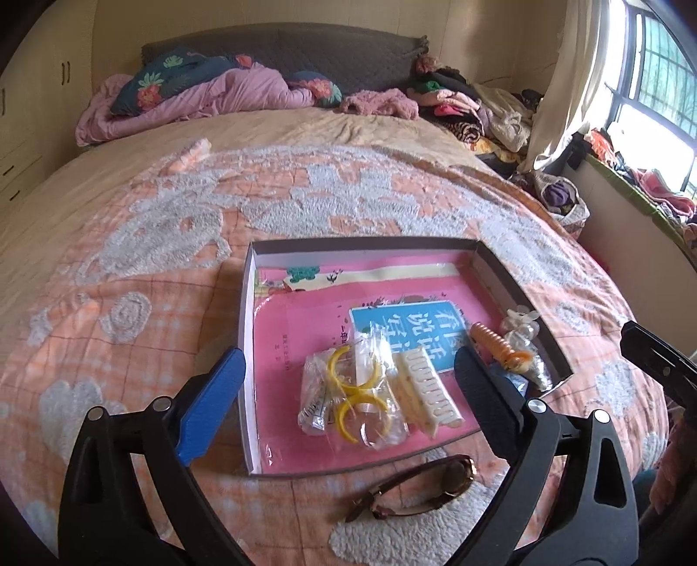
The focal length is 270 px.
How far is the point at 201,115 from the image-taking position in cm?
99.7

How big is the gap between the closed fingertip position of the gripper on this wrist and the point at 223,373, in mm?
63

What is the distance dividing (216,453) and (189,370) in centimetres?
7.8

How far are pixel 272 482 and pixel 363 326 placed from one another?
161 millimetres

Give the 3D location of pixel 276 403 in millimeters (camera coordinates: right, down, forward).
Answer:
(-56, 99, 190)

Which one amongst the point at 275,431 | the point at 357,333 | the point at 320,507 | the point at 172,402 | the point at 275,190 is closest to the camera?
the point at 172,402

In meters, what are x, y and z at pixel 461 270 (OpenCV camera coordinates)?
(0.154, -0.010, 0.345)

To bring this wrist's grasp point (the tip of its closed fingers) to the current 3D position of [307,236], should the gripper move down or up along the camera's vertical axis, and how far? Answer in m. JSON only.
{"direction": "up", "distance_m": 0.090}

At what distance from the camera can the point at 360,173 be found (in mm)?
546

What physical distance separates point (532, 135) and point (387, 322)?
174.6 cm

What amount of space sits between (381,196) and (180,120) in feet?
3.955

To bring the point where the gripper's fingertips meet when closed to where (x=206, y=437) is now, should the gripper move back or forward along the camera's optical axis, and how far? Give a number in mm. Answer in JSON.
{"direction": "back", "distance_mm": 64}

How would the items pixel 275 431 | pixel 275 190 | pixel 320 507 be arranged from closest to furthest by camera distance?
1. pixel 320 507
2. pixel 275 431
3. pixel 275 190

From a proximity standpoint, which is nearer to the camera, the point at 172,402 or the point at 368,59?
the point at 172,402

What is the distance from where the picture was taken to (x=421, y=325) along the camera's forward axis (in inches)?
10.27

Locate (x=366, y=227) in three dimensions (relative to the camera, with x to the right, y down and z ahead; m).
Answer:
(0.027, -0.073, 0.385)

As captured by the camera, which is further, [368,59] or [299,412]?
[368,59]

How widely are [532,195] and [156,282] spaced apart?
1.660 meters

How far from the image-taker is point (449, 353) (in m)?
0.242

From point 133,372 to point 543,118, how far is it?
6.764 ft

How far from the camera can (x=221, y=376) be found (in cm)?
8.6

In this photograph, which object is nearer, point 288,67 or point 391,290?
point 391,290

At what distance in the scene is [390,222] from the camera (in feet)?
1.338

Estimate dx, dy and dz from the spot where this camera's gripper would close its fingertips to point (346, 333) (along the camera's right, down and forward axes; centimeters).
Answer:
(-0.1, 1.6, 11.4)

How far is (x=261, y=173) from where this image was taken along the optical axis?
49.3cm

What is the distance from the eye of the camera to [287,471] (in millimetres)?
150

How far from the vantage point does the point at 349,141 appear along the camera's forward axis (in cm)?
73.7
